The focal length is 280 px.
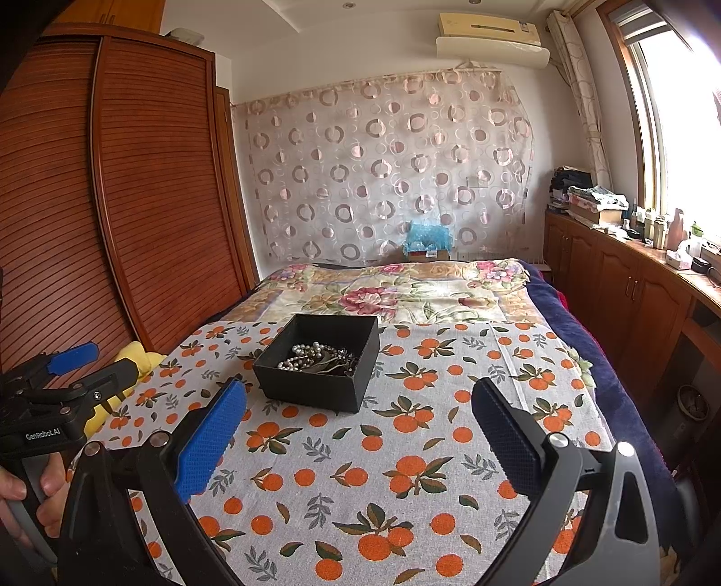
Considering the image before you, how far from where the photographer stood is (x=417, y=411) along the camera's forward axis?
11.45 inches

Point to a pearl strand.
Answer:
(303, 354)

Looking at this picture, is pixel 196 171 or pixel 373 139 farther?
pixel 373 139

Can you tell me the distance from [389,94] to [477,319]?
5.742ft

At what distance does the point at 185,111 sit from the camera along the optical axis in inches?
33.56

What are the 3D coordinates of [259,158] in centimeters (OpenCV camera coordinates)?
(-83.4, -122.3, 199.9)

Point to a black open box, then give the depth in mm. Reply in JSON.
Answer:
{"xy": [315, 388], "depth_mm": 296}

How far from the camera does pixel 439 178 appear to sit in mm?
1864

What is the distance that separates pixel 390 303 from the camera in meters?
1.172

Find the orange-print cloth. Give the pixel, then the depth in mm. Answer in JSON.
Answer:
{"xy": [405, 473], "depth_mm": 223}

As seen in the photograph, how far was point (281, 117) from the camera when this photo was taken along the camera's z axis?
181.5 cm

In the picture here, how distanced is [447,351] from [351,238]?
1.910m

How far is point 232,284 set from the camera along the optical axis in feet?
4.441

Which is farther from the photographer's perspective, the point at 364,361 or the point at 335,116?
the point at 335,116

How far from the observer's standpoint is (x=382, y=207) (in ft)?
6.694

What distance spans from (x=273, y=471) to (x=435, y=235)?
200.5cm

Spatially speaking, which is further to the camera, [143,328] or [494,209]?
[494,209]

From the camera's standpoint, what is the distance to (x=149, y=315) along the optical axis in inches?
32.21

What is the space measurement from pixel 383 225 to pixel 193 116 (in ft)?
5.121

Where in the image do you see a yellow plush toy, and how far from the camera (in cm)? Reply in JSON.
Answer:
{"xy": [144, 363], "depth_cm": 56.7}

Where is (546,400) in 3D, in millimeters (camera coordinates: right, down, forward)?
(224, 114, 261)
